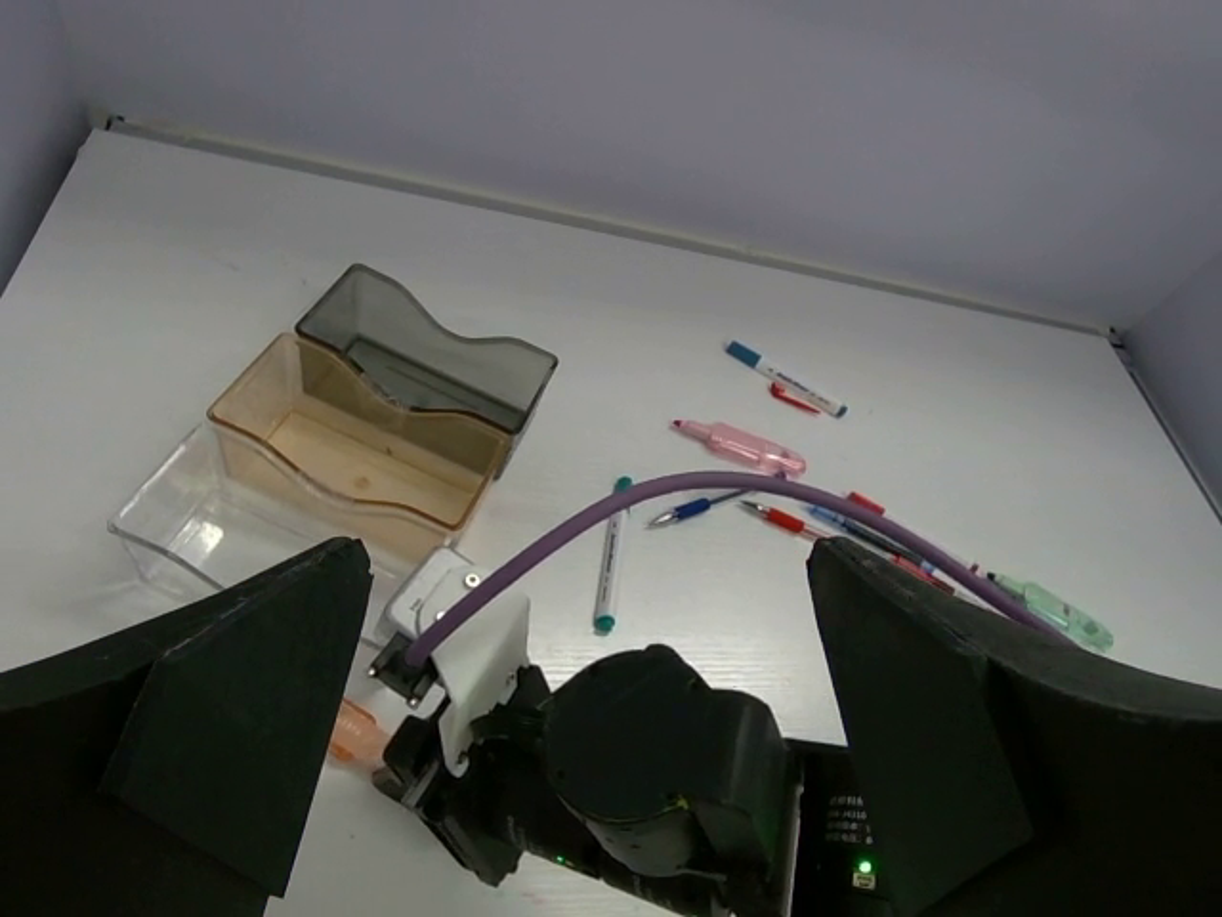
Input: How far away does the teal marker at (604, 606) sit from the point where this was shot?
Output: 0.491 metres.
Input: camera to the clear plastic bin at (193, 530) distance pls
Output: 0.439 metres.
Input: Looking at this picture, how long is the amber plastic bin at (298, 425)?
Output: 0.168 metres.
